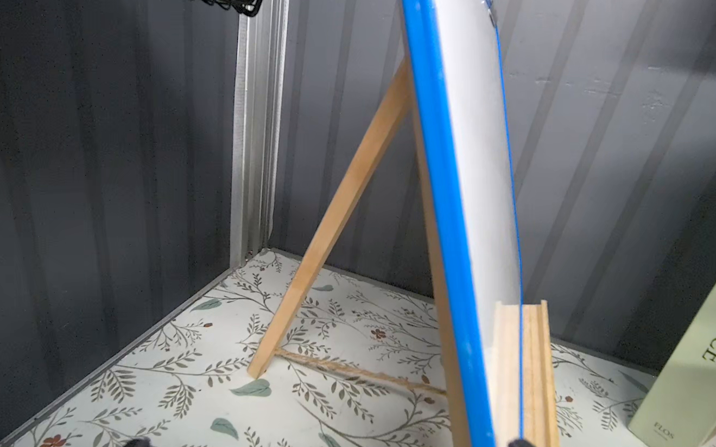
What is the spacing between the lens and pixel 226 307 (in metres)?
0.372

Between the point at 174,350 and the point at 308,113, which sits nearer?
the point at 174,350

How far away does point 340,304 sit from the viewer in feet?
1.375

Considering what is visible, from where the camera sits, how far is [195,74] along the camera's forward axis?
1.226ft

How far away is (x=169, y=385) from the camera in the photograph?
270 millimetres

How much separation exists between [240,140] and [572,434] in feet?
1.445

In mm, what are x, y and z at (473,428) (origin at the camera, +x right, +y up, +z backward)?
(27, -46, -87)

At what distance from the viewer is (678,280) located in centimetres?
42.2

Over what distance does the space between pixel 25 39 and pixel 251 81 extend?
24.4cm

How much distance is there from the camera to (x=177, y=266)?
0.405 meters

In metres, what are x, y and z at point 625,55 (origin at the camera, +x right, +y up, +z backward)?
(0.252, 0.148, -0.384)

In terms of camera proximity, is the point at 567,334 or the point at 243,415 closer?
the point at 243,415

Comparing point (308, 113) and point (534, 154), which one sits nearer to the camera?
point (534, 154)

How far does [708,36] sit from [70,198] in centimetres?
55.8

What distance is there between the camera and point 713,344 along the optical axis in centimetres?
28.3

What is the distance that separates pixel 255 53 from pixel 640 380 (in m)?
0.538

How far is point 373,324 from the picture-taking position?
395mm
